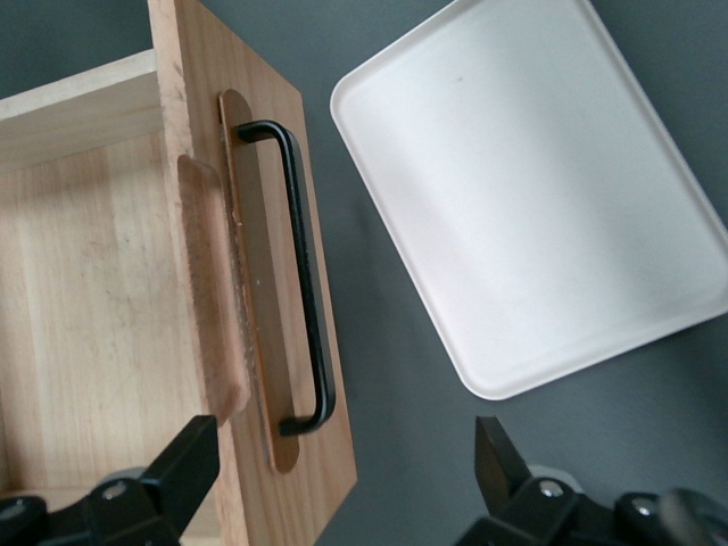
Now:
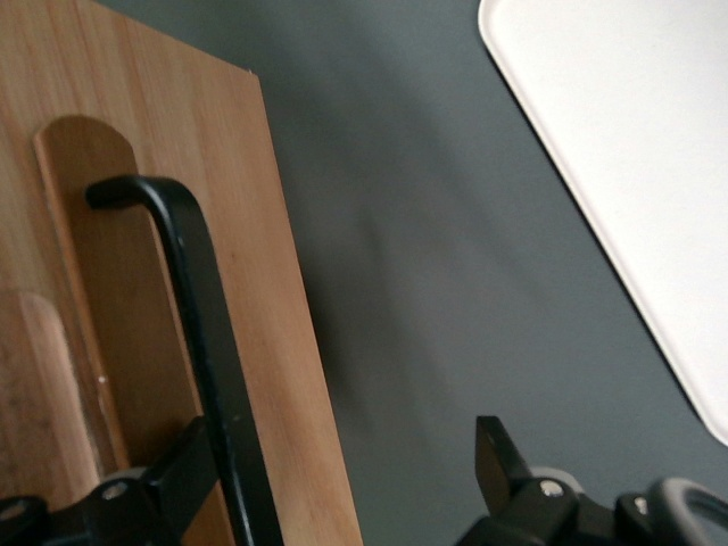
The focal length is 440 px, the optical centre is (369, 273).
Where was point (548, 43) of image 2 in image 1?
[371, 125]
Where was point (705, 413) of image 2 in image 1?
[464, 374]
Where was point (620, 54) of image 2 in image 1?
[411, 136]
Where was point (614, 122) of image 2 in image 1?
[408, 177]
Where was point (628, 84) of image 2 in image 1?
[416, 155]
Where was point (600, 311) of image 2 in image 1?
[401, 303]
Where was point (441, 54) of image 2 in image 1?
[307, 125]
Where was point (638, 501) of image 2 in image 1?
on the gripper
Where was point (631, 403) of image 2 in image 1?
[421, 369]
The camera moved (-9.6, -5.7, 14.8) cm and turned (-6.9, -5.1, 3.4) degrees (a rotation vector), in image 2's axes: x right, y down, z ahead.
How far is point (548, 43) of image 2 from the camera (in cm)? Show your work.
In image 1: (371, 125)
Lens distortion: small
Corrected for the turn = (371, 125) rotated by (6.9, 5.1, -3.4) degrees = (400, 62)
Shift in x = 400 - 548 = -148 px
Pixels from centre = 400 - 369 = 31 px
Depth = (focal length · move right - pixels from centre · move ahead) / shift = (440 · (-9.6) - 31 · 14.8) / (-148) = (-4224 - 458.8) / (-148) = -4682.8 / (-148) = 31.6 cm
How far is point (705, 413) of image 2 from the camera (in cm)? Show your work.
In image 1: (464, 374)
Lens distortion: small
Corrected for the turn = (464, 374) rotated by (6.9, 5.1, -3.4) degrees = (508, 314)
Shift in x = 508 - 705 = -197 px
Pixels from centre = 508 - 369 = 139 px
Depth = (focal length · move right - pixels from centre · move ahead) / shift = (440 · (-9.6) - 139 · 14.8) / (-197) = (-4224 - 2057.2) / (-197) = -6281.2 / (-197) = 31.9 cm
